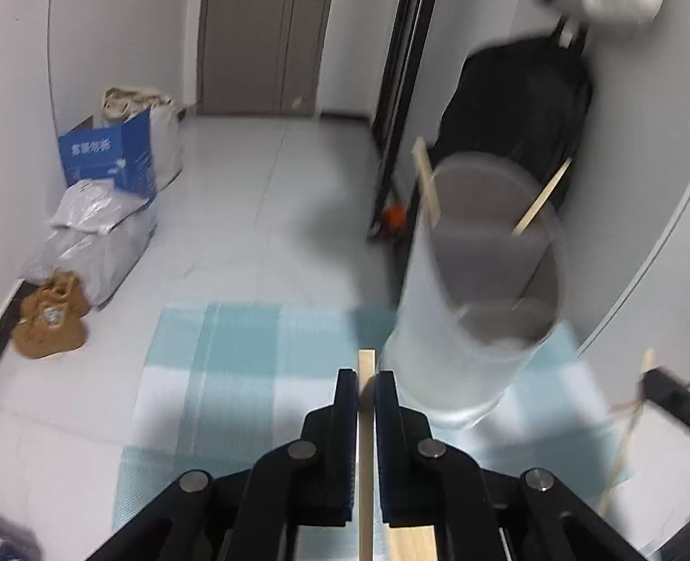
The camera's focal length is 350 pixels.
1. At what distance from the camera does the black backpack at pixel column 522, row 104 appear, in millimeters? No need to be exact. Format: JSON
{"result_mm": 342}
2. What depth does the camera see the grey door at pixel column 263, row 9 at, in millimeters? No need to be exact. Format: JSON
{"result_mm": 1689}
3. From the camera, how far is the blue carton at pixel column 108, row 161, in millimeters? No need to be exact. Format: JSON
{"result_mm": 920}
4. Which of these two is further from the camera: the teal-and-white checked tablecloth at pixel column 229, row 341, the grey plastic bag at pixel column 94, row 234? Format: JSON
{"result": "grey plastic bag"}
